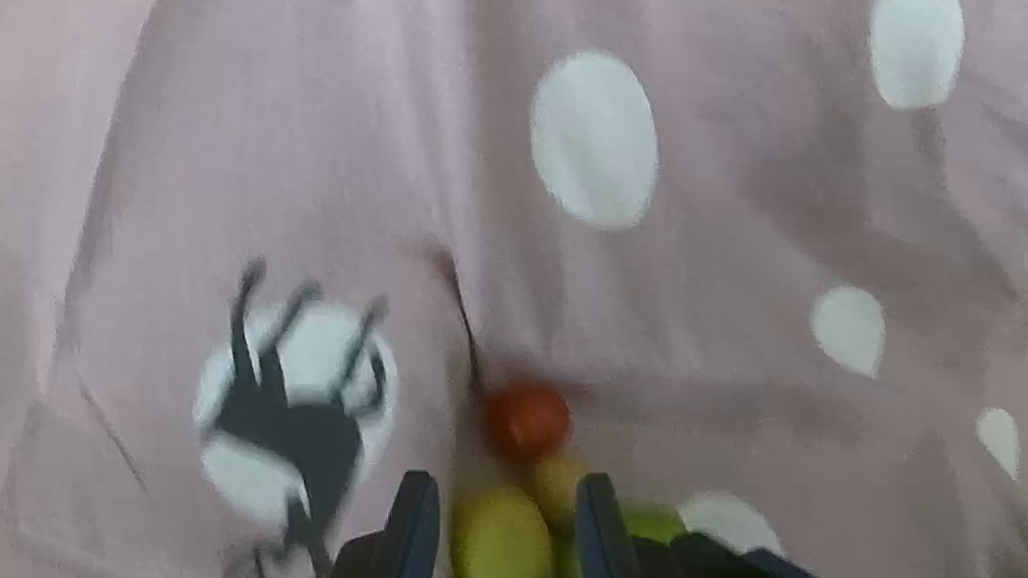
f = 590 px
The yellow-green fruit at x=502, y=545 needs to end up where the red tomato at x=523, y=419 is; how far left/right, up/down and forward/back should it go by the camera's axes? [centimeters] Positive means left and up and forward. [-0.6, +3.1, +3.9]
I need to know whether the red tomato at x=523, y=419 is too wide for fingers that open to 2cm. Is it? Yep.
